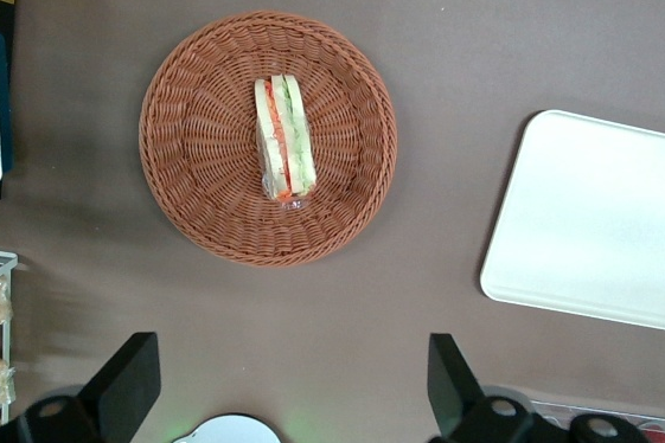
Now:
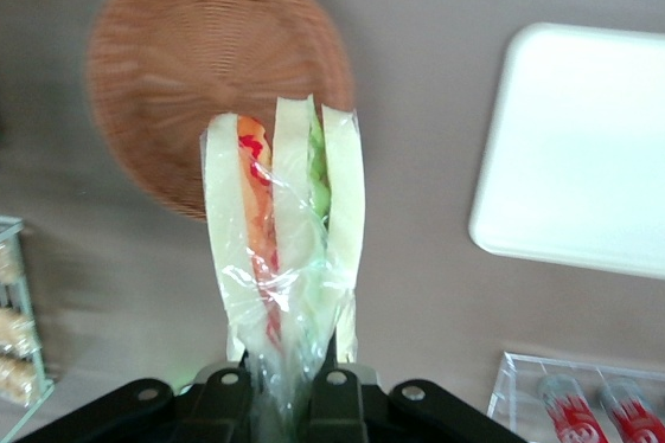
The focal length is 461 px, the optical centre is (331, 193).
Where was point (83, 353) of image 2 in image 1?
hidden
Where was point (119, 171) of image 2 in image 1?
[142, 208]
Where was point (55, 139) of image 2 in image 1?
[77, 171]
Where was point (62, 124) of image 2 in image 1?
[89, 157]
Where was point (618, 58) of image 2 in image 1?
[603, 141]
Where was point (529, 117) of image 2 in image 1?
[533, 183]
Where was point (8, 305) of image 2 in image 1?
out of view
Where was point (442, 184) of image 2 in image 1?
[456, 237]
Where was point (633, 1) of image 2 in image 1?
[615, 98]
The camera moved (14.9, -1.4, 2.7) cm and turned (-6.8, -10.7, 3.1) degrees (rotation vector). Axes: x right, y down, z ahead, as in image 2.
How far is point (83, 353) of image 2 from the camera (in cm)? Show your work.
In image 1: hidden, so can't triangulate
Estimated depth ≈ 73.2 cm
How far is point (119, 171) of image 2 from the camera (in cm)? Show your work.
In image 1: (142, 208)
Lens distortion: small
With the camera's turn undone = (142, 208) rotated by (6.8, 10.7, -3.1) degrees = (236, 161)
Parallax in x = 236 - 119 = 117 px
Pixels from centre = 236 - 331 = -95 px
Depth = (focal length * move right - pixels from centre * move ahead) / parallax = (461 * 14.9 - (-95) * 2.7) / 117 = (6868.9 - (-256.5)) / 117 = 7125.4 / 117 = 60.9 cm
